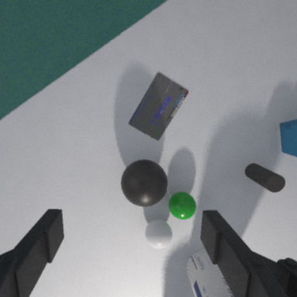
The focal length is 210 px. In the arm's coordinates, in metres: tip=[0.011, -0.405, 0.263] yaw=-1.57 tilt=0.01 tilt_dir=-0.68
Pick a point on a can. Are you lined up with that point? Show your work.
Can: pixel (206, 276)
Spot straight below the gripper: (131, 157)
Gap right in the image ≈ 0.111 m
Gap up in the image ≈ -0.166 m
Image right, in the arm's axes = (cos(yaw), sin(yaw)) = (cos(-1.57), sin(-1.57)) = (0.001, -1.000)
Image up, in the arm's axes = (-sin(yaw), cos(yaw)) = (1.000, 0.001)
Move = gap right * image right + gap up * image up = 0.111 * (0.001, -1.000) + (-0.166) * (1.000, 0.001) = (-0.166, -0.111) m
Target = tip + move = (0.011, -0.405) + (-0.166, -0.111) = (-0.155, -0.516) m
Length of the move = sqrt((-0.166)^2 + (-0.111)^2) = 0.200 m
Lined up (within 0.02 m)? 0.200 >= 0.02, so no
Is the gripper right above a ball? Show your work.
Ball: pixel (144, 182)
Spot straight below the gripper: (131, 157)
Gap right in the image ≈ 0.016 m
Gap up in the image ≈ -0.017 m
Image right, in the arm's axes = (cos(yaw), sin(yaw)) = (cos(-1.57), sin(-1.57)) = (0.001, -1.000)
Image up, in the arm's axes = (-sin(yaw), cos(yaw)) = (1.000, 0.001)
Move = gap right * image right + gap up * image up = 0.016 * (0.001, -1.000) + (-0.017) * (1.000, 0.001) = (-0.017, -0.016) m
Target = tip + move = (0.011, -0.405) + (-0.017, -0.016) = (-0.006, -0.421) m
Length of the move = sqrt((-0.017)^2 + (-0.016)^2) = 0.023 m
Lined up (within 0.02 m)? 0.023 >= 0.02, so no
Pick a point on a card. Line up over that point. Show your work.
Card: pixel (158, 107)
Spot straight below the gripper: (131, 157)
Gap right in the image ≈ 0.039 m
Gap up in the image ≈ 0.077 m
Image right, in the arm's axes = (cos(yaw), sin(yaw)) = (cos(-1.57), sin(-1.57)) = (0.001, -1.000)
Image up, in the arm's axes = (-sin(yaw), cos(yaw)) = (1.000, 0.001)
Move = gap right * image right + gap up * image up = 0.039 * (0.001, -1.000) + 0.077 * (1.000, 0.001) = (0.077, -0.039) m
Target = tip + move = (0.011, -0.405) + (0.077, -0.039) = (0.088, -0.444) m
Length of the move = sqrt(0.077^2 + (-0.039)^2) = 0.086 m
Lined up to begin with (within 0.02 m)? 0.086 >= 0.02, so no
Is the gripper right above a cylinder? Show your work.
Cylinder: pixel (265, 177)
Spot straight below the gripper: (131, 157)
Gap right in the image ≈ 0.181 m
Gap up in the image ≈ -0.015 m
Image right, in the arm's axes = (cos(yaw), sin(yaw)) = (cos(-1.57), sin(-1.57)) = (0.001, -1.000)
Image up, in the arm's axes = (-sin(yaw), cos(yaw)) = (1.000, 0.001)
Move = gap right * image right + gap up * image up = 0.181 * (0.001, -1.000) + (-0.015) * (1.000, 0.001) = (-0.015, -0.181) m
Target = tip + move = (0.011, -0.405) + (-0.015, -0.181) = (-0.004, -0.586) m
Length of the move = sqrt((-0.015)^2 + (-0.181)^2) = 0.182 m
Lined up (within 0.02 m)? 0.182 >= 0.02, so no
